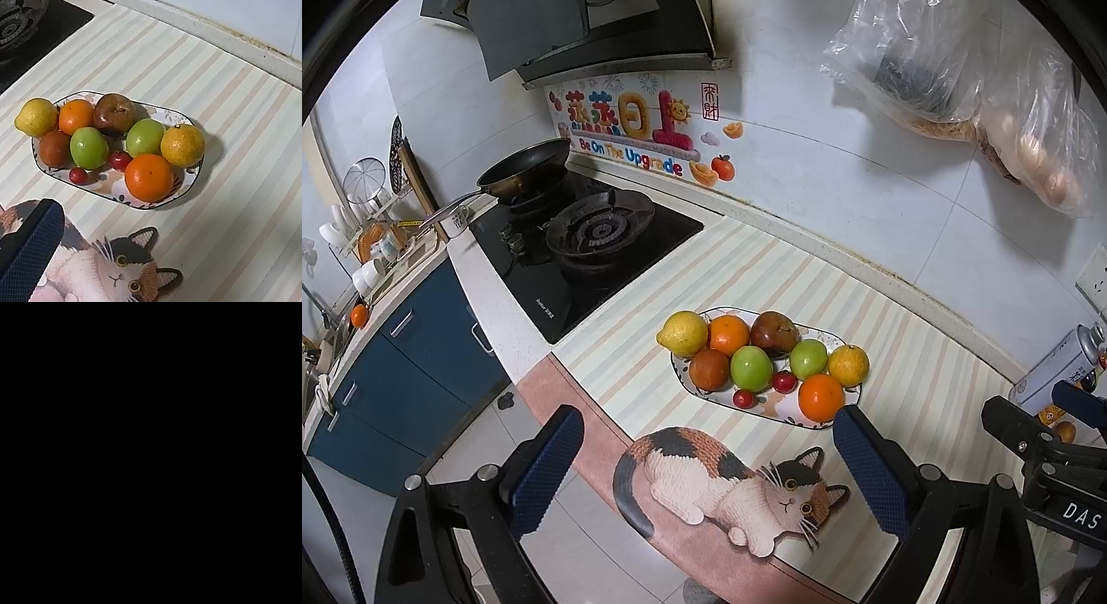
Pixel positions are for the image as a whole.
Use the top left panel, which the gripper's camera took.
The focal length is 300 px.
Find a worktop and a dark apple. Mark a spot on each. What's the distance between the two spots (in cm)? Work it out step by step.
Worktop: pixel (282, 176), depth ≈ 40.7 cm
Dark apple: pixel (115, 114), depth ≈ 41.3 cm
Offset in the image plane ≈ 25.3 cm
Depth offset = 41.3 - 40.7 = 0.6 cm
Distance = √(offset in the image plane² + depth offset²) = √(25.3² + 0.6²) = 25.3 cm
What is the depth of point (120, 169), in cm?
41.0
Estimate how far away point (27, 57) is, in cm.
59.0
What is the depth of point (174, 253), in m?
0.361
